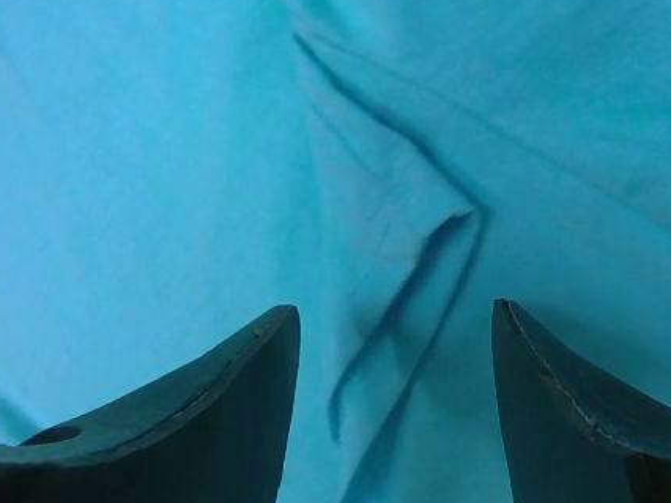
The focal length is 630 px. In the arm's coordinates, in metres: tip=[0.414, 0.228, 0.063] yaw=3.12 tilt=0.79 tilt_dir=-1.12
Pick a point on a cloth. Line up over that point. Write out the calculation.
Cloth: at (389, 93)
Going straight down, the gripper lands at: (419, 300)
Gap right in the image ≈ -0.006 m
Gap up in the image ≈ 0.053 m
Image right, in the arm's axes = (cos(yaw), sin(yaw)) = (cos(3.12), sin(3.12)) = (-1.000, 0.022)
Image up, in the arm's axes = (-sin(yaw), cos(yaw)) = (-0.022, -1.000)
Move = gap right * image right + gap up * image up = -0.006 * (-1.000, 0.022) + 0.053 * (-0.022, -1.000) = (0.005, -0.053) m
New position = tip + move = (0.414, 0.228) + (0.005, -0.053) = (0.419, 0.175) m
Length of the move = sqrt(0.005^2 + (-0.053)^2) = 0.053 m
Lined up before the move (within 0.02 m)? 0.053 >= 0.02, so no
